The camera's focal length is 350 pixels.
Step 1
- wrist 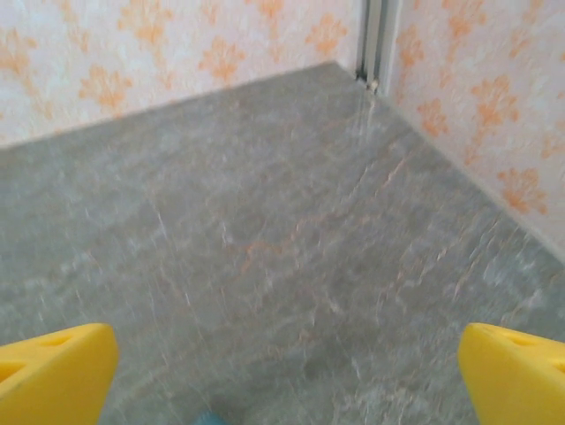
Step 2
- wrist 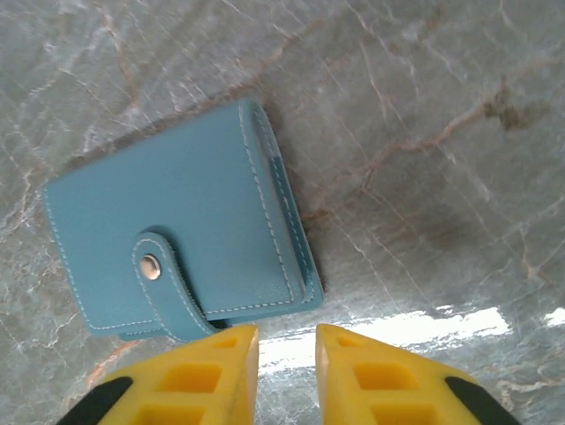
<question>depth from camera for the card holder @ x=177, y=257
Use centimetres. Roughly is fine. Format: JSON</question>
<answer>{"value_cm": 13}</answer>
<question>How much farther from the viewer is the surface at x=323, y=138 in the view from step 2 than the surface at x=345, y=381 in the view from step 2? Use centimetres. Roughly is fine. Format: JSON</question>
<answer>{"value_cm": 6}</answer>
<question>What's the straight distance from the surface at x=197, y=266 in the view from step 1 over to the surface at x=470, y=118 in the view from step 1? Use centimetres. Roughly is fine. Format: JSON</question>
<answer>{"value_cm": 32}</answer>
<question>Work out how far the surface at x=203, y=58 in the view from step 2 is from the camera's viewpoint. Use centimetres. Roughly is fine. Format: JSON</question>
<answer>{"value_cm": 13}</answer>
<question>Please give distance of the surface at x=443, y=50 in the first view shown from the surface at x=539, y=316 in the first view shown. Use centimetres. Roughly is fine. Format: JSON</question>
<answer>{"value_cm": 29}</answer>
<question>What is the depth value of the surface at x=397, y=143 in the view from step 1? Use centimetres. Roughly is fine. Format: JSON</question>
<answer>{"value_cm": 35}</answer>
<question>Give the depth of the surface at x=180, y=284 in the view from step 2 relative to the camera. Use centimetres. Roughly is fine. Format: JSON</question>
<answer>{"value_cm": 12}</answer>
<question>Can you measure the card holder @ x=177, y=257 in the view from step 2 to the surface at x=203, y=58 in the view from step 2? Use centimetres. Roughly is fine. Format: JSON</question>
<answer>{"value_cm": 8}</answer>
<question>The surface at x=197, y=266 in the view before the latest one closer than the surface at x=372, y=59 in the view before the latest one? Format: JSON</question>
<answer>{"value": true}</answer>
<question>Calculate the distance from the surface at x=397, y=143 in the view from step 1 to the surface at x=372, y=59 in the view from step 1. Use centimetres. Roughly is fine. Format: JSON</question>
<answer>{"value_cm": 18}</answer>
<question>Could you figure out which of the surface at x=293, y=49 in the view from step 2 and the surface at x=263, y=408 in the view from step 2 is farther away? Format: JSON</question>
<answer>{"value": "surface at x=263, y=408 in the view from step 2"}</answer>
